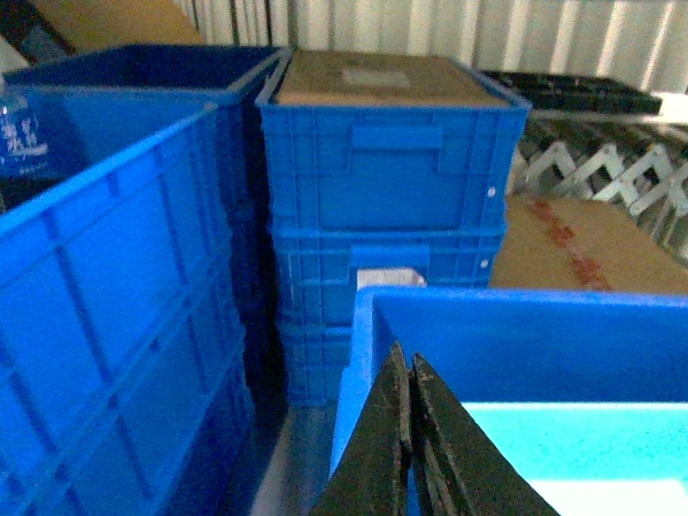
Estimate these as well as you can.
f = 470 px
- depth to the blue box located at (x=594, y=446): 0.408 m
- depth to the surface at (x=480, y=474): 0.066 m
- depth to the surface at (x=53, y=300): 0.289 m
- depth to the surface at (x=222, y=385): 0.590 m
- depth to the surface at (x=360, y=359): 0.355 m
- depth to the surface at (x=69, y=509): 0.313 m
